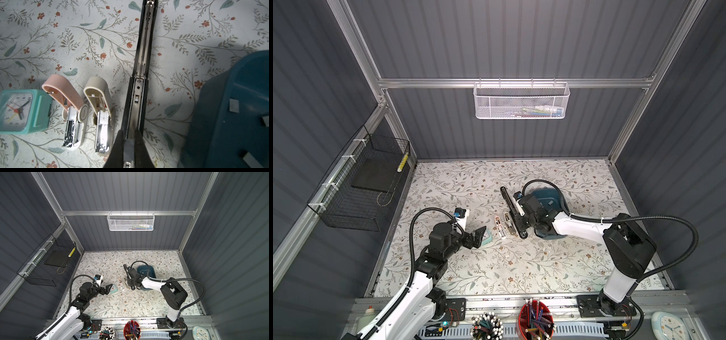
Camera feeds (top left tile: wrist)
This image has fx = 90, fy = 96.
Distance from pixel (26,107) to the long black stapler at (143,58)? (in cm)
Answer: 19 cm
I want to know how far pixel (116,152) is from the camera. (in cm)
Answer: 6 cm
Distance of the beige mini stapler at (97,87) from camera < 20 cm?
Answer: yes
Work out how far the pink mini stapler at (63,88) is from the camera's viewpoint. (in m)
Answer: 0.10 m
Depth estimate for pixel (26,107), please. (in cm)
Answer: 14 cm
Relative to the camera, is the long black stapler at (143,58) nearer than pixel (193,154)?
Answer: no
